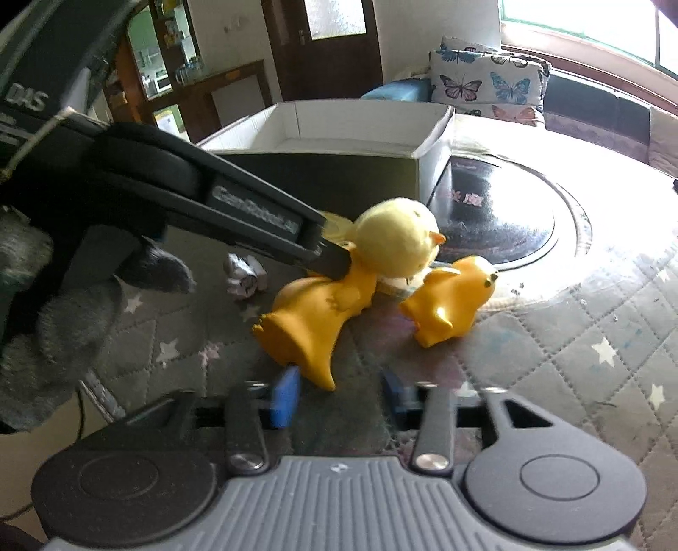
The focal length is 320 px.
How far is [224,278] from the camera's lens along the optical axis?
266 millimetres

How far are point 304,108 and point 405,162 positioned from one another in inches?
10.99

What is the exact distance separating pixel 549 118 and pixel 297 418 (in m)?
1.89

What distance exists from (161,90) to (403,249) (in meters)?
4.41

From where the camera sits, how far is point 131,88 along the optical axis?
8.592ft

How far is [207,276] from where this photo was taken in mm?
271

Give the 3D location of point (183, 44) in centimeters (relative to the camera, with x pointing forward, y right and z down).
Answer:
(201.9, -148.6, -239.5)

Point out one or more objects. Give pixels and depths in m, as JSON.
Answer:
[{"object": "smaller orange toy", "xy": [453, 296], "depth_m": 0.173}]

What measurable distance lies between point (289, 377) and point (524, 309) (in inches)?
6.86

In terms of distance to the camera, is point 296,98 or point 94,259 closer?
point 94,259

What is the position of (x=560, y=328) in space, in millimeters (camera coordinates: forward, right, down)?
(179, 157, 24)

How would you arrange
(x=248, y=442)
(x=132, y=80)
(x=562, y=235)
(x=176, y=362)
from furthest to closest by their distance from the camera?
(x=132, y=80), (x=562, y=235), (x=176, y=362), (x=248, y=442)

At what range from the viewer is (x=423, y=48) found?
4.646 feet

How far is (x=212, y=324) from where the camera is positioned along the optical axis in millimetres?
230

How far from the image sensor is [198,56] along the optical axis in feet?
6.04

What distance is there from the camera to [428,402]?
0.08m

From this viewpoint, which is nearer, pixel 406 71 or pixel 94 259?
pixel 94 259

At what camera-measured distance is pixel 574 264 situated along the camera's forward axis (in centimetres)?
21.7
